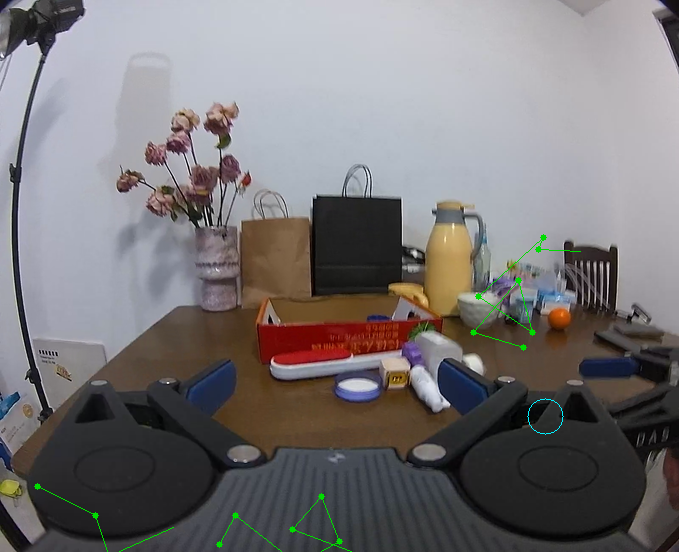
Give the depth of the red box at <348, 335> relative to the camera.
approximately 52.1 centimetres
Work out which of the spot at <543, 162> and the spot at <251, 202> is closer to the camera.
the spot at <251, 202>
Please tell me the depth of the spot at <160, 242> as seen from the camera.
approximately 89.9 centimetres
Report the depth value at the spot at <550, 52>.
approximately 101.0 centimetres
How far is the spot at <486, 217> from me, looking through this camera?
approximately 105.7 centimetres
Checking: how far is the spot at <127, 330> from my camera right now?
approximately 91.8 centimetres
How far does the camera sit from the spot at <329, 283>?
approximately 89.2 centimetres
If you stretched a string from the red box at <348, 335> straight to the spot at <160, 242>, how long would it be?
approximately 73.3 centimetres
